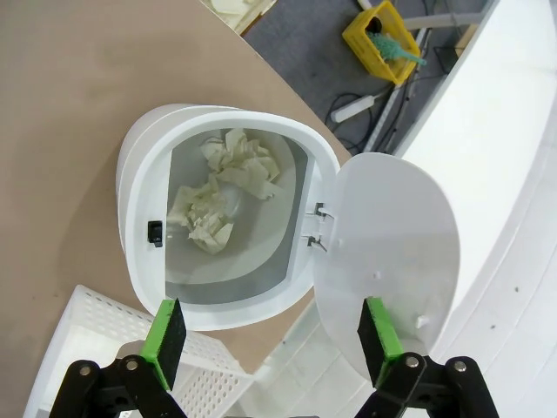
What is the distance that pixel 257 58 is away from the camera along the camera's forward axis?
27.4 cm

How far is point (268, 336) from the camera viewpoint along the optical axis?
0.41 m

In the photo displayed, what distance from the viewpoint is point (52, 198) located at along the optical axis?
223 mm

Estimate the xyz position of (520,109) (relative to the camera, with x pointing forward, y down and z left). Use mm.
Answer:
(635, -289, -648)

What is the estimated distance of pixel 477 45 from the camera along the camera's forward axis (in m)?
0.45

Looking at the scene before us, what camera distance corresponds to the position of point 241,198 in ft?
0.99

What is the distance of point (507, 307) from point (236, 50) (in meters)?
1.24

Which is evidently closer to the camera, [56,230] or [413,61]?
[56,230]

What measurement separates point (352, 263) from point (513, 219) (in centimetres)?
129.4

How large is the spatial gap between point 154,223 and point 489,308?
1263mm

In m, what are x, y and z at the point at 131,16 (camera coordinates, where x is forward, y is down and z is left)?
(0.204, -0.166, 0.122)

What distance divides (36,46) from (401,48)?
1.53m

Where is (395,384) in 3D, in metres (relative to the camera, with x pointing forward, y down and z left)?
(0.078, 0.048, -0.034)

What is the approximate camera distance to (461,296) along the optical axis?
0.75m

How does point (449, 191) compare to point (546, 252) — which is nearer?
point (449, 191)

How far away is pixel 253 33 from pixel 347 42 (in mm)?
476

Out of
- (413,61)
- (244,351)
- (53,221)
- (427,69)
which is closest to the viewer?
(53,221)

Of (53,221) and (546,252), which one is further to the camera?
(546,252)

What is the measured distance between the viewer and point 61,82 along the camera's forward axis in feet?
0.64

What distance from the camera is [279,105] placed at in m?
0.30

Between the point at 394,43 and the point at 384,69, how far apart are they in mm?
147

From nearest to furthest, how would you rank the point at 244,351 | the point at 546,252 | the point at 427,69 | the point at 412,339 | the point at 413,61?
1. the point at 412,339
2. the point at 244,351
3. the point at 546,252
4. the point at 413,61
5. the point at 427,69

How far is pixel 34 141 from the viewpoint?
7.83 inches
